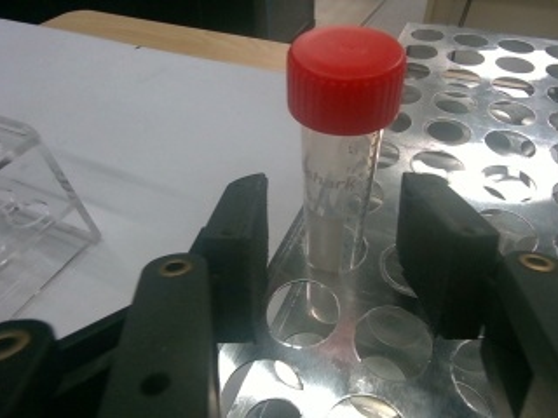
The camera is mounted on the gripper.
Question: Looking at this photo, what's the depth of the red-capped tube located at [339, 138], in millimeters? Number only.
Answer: 68

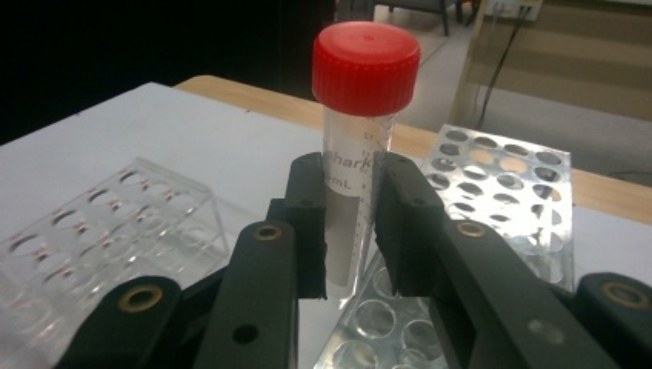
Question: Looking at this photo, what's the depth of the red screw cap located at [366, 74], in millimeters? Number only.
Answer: 57

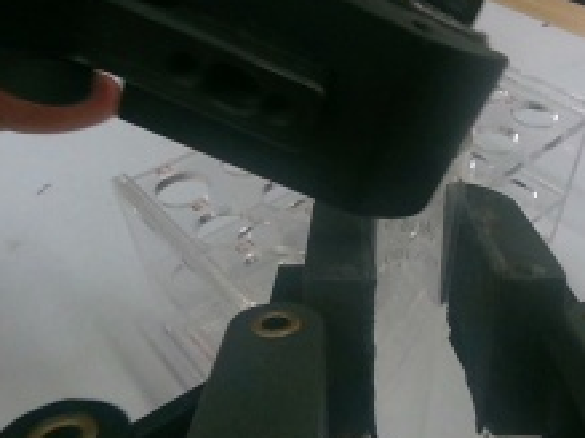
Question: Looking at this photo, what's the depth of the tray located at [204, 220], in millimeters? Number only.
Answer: 177

